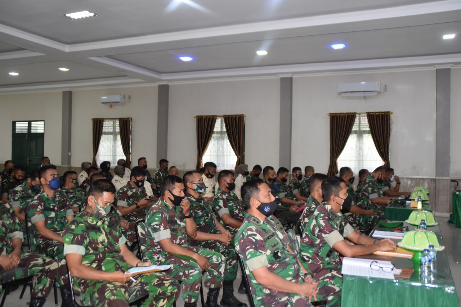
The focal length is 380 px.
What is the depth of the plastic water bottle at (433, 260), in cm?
251.6
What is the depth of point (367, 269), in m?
2.342
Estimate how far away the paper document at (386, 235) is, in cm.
332.6
